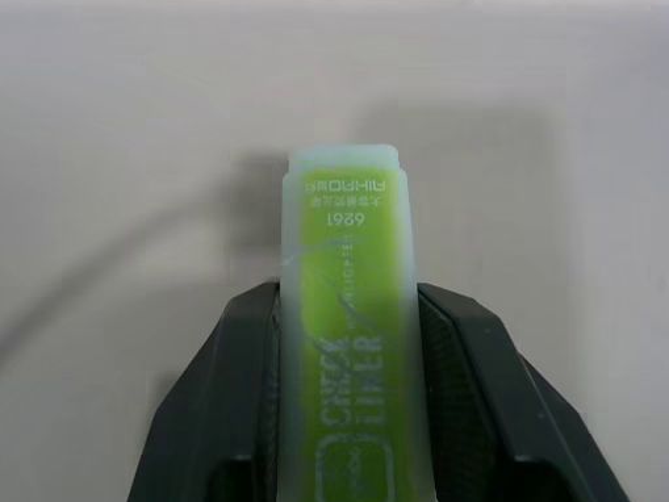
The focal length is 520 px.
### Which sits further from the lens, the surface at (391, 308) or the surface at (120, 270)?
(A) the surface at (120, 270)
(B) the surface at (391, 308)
A

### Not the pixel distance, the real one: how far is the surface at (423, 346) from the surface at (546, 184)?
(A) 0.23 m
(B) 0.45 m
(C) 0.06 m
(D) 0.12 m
C

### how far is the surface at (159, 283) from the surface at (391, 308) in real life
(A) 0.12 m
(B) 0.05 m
B

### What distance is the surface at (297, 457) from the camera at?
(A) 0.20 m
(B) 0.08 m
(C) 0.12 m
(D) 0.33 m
B

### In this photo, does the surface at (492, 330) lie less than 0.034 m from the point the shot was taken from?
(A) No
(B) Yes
A

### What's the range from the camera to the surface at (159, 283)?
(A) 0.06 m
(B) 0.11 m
B

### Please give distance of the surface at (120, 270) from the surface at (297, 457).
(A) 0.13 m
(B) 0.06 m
B

